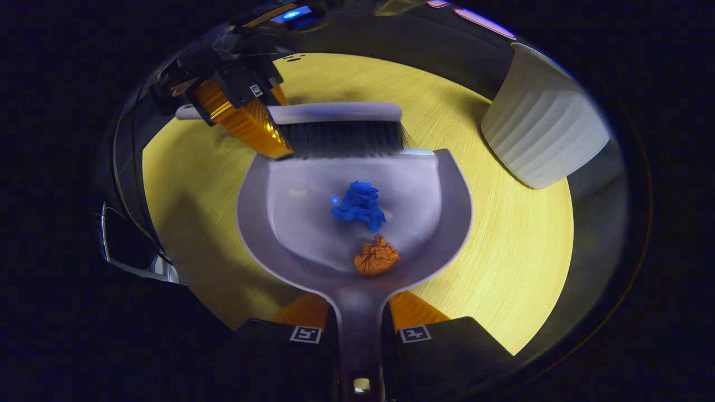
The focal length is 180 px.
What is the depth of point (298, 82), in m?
0.278
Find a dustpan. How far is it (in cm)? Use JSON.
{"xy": [447, 223], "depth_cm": 14.4}
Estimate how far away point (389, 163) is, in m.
0.175
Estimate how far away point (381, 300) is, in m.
0.102
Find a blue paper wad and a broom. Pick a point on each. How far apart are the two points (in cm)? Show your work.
Blue paper wad: at (358, 205), depth ≈ 16.4 cm
Broom: at (341, 125), depth ≈ 15.3 cm
Gap across the image ≈ 8.7 cm
Depth gap = 16.4 − 15.3 = 1.1 cm
Distance = √(gap across the image² + depth gap²) = √(8.7² + 1.1²) = 8.8 cm
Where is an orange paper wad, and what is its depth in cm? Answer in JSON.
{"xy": [377, 257], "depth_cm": 14.5}
